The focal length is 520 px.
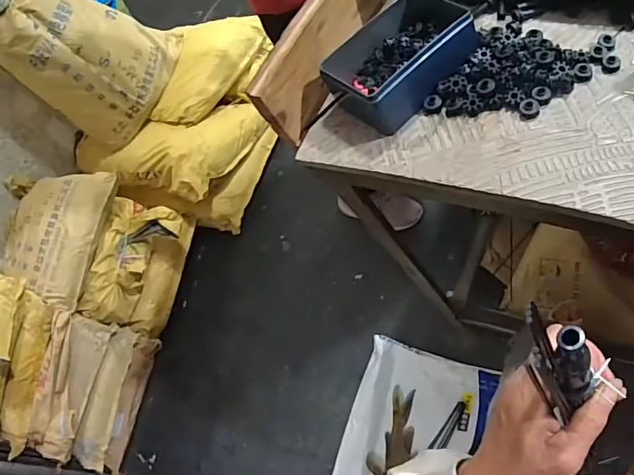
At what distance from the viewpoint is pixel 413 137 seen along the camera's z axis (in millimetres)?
499

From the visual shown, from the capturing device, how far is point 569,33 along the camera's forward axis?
18.80 inches

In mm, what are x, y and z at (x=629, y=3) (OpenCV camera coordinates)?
(315, -273, 446)

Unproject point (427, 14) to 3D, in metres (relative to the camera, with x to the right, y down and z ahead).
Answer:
(0.104, -0.244, 0.514)

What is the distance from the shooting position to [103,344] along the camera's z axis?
135.5cm

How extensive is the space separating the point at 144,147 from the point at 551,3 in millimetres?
1305

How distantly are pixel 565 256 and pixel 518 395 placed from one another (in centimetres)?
80.3

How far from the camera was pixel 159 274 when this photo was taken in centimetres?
150.8

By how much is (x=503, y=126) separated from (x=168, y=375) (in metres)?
1.33

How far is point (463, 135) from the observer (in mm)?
476

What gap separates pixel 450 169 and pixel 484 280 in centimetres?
68.5

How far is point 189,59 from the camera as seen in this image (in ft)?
5.09

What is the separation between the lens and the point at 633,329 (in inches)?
34.67

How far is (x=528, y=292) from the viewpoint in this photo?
3.260 feet

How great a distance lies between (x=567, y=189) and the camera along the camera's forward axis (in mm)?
406

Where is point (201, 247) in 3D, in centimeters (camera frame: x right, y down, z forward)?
(-37.2, 2.4, 161.0)

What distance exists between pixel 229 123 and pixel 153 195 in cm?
35.9
